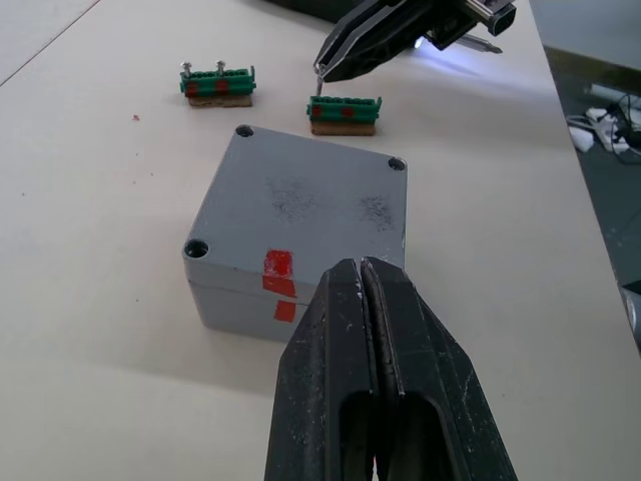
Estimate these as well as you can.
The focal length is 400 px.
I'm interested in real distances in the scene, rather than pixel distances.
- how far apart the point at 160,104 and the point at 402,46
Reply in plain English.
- Between the point at 160,104 and the point at 402,46, the distance is 156 mm.
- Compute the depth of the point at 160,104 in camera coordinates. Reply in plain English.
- The camera's distance to the point at 160,104 comes out to 247 mm.
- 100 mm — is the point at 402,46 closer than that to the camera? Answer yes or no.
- No.
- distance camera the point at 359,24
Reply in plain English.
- The depth of the point at 359,24 is 244 mm.
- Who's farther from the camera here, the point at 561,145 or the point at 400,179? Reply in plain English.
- Comparing the point at 400,179 and the point at 561,145, the more distant object is the point at 561,145.
